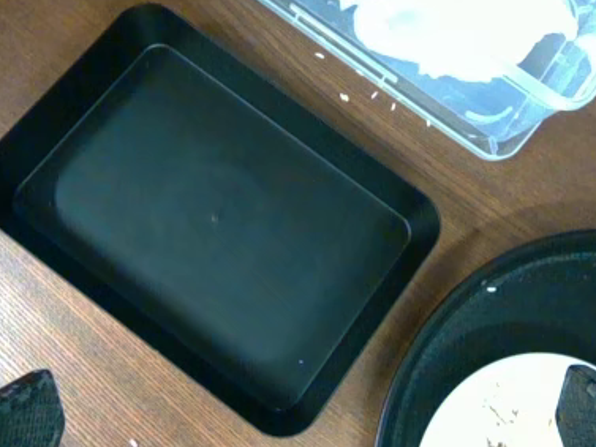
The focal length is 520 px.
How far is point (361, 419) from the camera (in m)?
0.355
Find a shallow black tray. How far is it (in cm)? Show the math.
Pixel: (241, 236)
Edge pixels: (47, 91), (371, 334)
Size in the image = √((371 − 47)² + (334 − 91)²) = 405 px
Physical size ≈ 27.9 cm
Depth = focal length × physical size / size in the image = 520 × 27.9 / 405 = 35.8 cm
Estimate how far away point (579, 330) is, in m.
0.381
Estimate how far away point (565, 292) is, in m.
0.385
